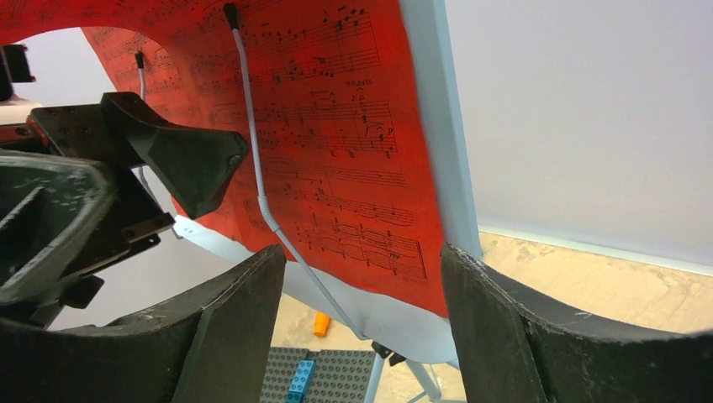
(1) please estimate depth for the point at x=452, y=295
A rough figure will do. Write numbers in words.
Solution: thirteen centimetres
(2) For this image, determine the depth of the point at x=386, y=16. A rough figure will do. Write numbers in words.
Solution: fourteen centimetres
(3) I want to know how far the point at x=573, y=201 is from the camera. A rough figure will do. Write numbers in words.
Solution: seventy centimetres
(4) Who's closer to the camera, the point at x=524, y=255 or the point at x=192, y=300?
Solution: the point at x=192, y=300
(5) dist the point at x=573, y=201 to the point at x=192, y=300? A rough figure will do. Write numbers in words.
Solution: seventy-six centimetres
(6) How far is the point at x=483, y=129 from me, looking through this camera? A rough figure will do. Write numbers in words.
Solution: seventy-two centimetres
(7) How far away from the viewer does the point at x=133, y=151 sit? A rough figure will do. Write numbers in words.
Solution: twenty-four centimetres
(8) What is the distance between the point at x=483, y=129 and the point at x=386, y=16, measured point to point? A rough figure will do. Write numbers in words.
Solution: sixty-four centimetres
